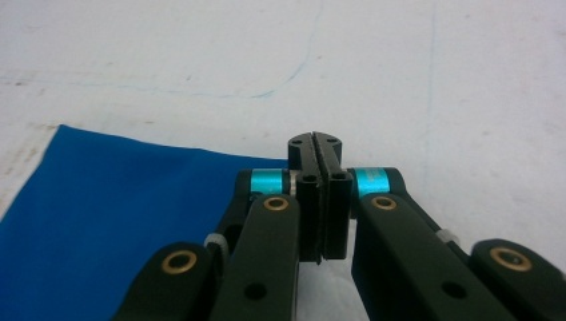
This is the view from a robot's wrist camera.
If I'm looking through this camera, how far away is point x=238, y=232?
Answer: about 0.079 metres
what is distance of point x=91, y=121 to the camera
Answer: about 0.192 metres
Camera distance of point x=146, y=165?
Answer: about 0.155 metres
Depth estimate for point x=405, y=214, please.
Answer: about 0.070 metres
Please tell me the depth of point x=155, y=55 as seen from the camera.
Answer: about 0.213 metres
